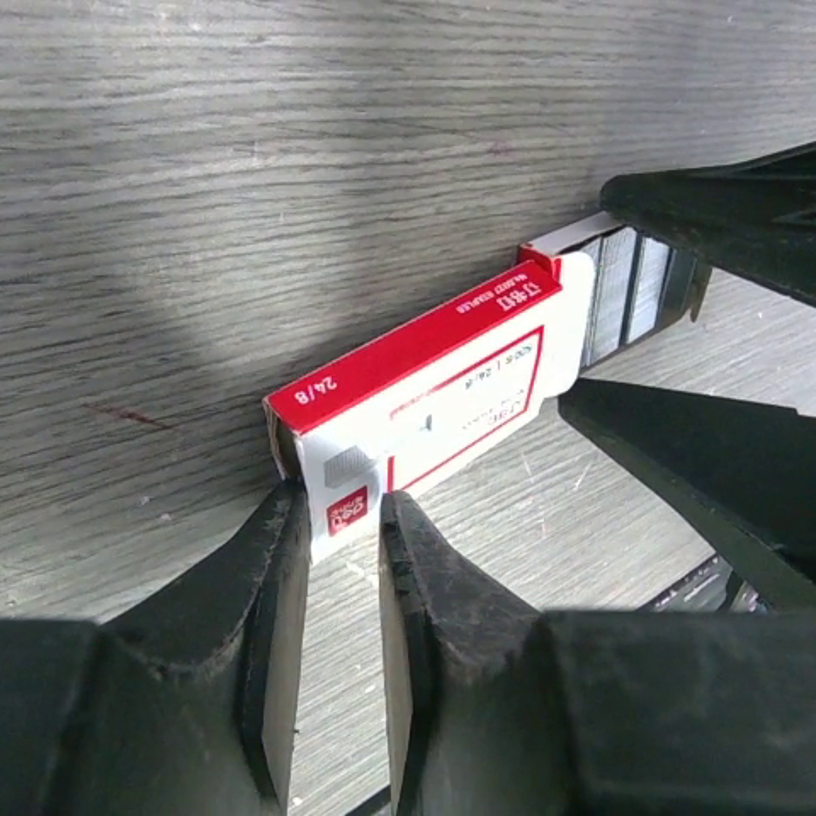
What distance is the box at x=396, y=412 from the robot's fingertips? In cm, please. Round it.
2

